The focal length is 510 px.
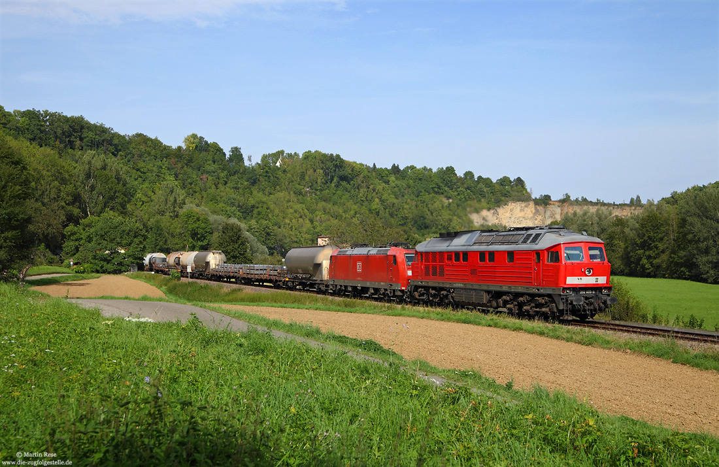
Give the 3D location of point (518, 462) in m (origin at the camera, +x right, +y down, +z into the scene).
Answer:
(2.15, 3.11, 6.94)

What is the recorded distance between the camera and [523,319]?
26.2 metres

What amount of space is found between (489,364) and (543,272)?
442 inches

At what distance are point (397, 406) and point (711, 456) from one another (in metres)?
4.54

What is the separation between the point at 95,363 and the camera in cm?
920

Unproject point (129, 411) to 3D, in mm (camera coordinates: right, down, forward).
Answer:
(-2821, 2177, 6266)

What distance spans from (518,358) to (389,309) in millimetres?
14416

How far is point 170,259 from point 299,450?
75.8m

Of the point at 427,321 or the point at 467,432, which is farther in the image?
the point at 427,321

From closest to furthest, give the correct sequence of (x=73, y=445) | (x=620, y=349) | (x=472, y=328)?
(x=73, y=445), (x=620, y=349), (x=472, y=328)

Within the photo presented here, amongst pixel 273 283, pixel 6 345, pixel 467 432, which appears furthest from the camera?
pixel 273 283

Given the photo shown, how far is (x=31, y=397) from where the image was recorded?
720cm

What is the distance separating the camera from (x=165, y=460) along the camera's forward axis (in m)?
5.16

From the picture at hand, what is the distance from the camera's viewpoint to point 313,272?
151 ft

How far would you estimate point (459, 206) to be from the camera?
7925 cm

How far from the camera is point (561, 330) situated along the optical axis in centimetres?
2161

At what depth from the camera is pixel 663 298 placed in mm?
51719

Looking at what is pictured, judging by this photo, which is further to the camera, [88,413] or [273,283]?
[273,283]

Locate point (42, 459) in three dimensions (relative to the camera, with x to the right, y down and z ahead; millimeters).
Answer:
(-3193, 2276, 5148)

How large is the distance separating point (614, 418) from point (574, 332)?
1244 cm

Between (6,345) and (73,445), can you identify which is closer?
(73,445)

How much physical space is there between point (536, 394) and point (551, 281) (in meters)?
14.7

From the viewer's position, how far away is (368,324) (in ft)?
80.2
